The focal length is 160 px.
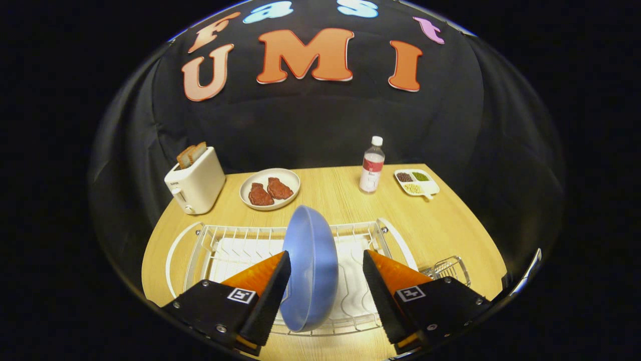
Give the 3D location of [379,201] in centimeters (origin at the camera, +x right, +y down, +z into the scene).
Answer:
(15.7, 4.9, 45.6)

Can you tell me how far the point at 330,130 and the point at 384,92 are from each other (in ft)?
0.914

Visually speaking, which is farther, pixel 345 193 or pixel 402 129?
pixel 402 129

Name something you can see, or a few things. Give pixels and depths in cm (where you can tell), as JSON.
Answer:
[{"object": "bottle", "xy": [372, 166], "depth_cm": 42.3}, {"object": "blue plate", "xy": [311, 271]}, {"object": "small wire basket", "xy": [450, 268]}, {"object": "divided tray", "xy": [416, 182], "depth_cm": 50.3}, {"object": "toaster", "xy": [197, 181], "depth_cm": 34.2}, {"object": "white wire dish rack", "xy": [220, 245]}]

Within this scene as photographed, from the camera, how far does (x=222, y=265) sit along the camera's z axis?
0.268 meters

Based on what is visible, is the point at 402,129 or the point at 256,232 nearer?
the point at 256,232

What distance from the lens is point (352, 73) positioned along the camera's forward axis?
440 millimetres

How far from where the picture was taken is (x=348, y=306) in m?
0.211

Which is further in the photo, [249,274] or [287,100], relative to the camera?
[287,100]

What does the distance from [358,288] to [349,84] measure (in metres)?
0.672

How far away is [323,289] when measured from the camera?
107mm

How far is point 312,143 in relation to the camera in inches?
24.56

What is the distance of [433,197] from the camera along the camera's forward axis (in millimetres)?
458

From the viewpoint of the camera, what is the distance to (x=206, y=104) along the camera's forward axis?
45.4 centimetres

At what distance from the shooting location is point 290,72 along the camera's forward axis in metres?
0.427

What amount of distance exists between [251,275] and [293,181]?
0.437 metres

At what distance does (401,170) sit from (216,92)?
0.816 meters

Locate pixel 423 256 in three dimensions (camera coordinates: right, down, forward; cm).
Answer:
(22.4, 18.1, 29.1)
